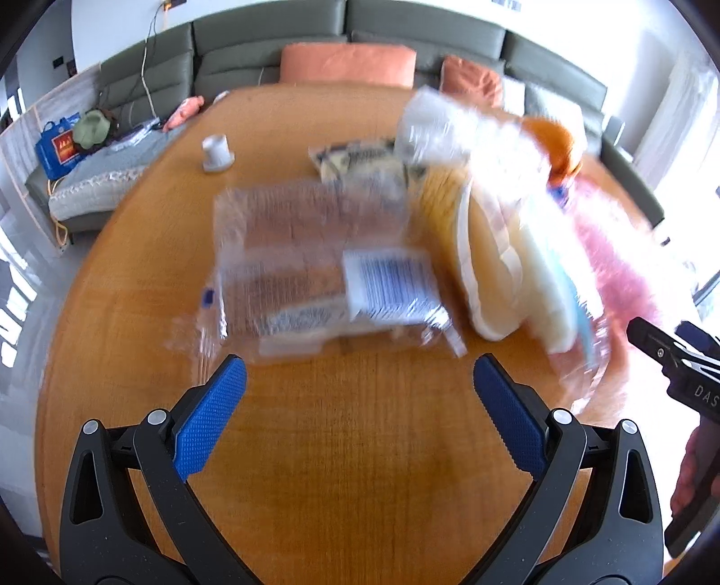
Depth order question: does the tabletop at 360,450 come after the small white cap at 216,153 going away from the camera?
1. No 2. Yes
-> 1
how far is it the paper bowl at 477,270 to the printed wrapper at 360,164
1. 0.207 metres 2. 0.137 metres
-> 2
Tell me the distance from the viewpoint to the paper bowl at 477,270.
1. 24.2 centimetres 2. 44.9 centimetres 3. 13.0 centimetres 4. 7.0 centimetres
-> 3
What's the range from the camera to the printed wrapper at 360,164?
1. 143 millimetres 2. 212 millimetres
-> 2
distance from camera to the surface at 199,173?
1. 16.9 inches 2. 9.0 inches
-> 2
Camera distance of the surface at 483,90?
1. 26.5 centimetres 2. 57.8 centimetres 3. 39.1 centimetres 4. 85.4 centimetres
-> 4
